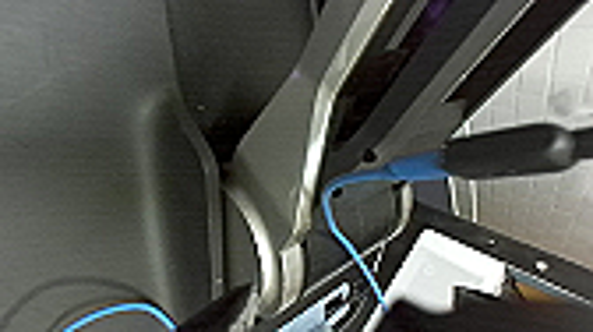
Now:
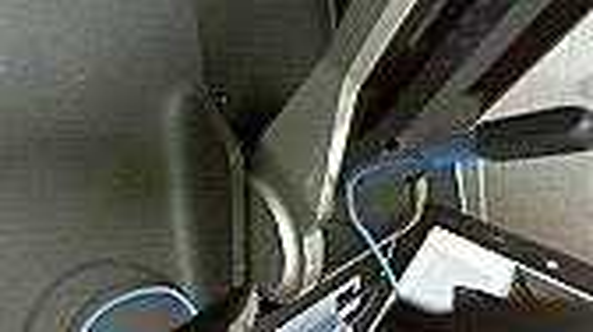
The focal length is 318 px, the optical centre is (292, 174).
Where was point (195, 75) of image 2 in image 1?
[168, 82]
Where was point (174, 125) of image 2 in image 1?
[146, 134]
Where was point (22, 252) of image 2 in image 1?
out of view
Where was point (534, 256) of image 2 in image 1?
[523, 256]
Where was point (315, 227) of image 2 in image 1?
[293, 241]
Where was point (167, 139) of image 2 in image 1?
[139, 149]
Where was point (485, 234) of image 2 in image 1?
[478, 238]
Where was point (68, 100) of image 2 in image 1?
[27, 110]
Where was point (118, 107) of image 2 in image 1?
[83, 117]
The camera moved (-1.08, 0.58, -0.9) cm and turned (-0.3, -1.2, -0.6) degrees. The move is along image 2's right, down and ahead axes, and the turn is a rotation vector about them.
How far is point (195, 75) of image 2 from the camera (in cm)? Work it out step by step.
Same point in image 1: (168, 82)
Lens distortion: small
Corrected for the turn = (168, 82) rotated by (0.3, 1.2, 0.6) degrees = (176, 80)
Disparity in x = 176 − 195 = -19 px
Pixels from centre = 176 − 292 = -116 px
Depth = (focal length × move right − pixels from centre × move ahead) / disparity = (318 × (-1.08) − (-116) × (-0.9)) / (-19) = (-343.44 − 104.4) / (-19) = -447.84 / (-19) = 23.6 cm
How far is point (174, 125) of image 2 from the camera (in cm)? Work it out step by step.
Same point in image 1: (146, 134)
Lens distortion: small
Corrected for the turn = (146, 134) rotated by (0.3, 1.2, 0.6) degrees = (154, 131)
Disparity in x = 154 − 174 = -20 px
Pixels from centre = 154 − 292 = -138 px
Depth = (focal length × move right − pixels from centre × move ahead) / disparity = (318 × (-1.08) − (-138) × (-0.9)) / (-20) = (-343.44 − 124.2) / (-20) = -467.64 / (-20) = 23.4 cm
